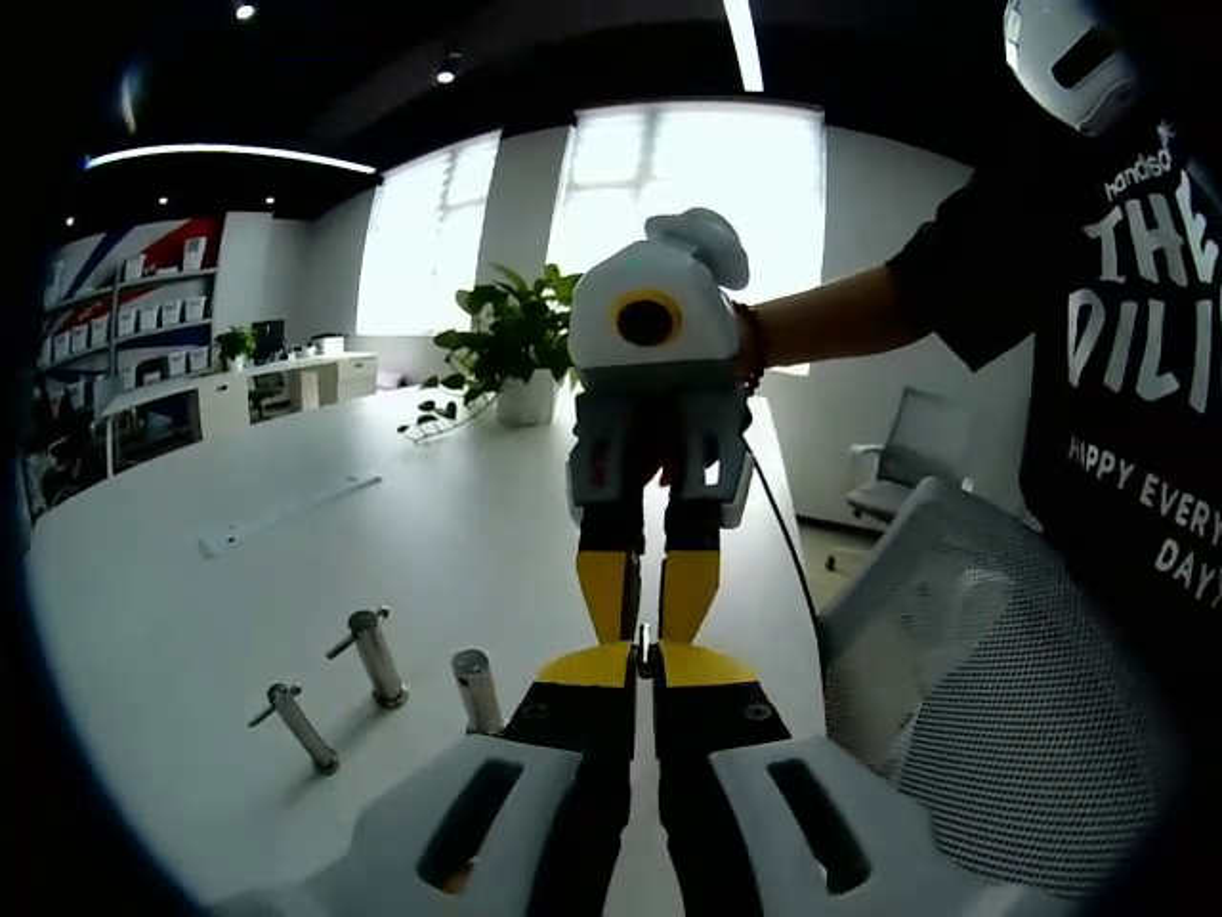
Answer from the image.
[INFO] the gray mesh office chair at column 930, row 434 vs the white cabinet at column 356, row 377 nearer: the gray mesh office chair
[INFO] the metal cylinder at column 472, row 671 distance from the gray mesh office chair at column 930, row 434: 230.8 cm
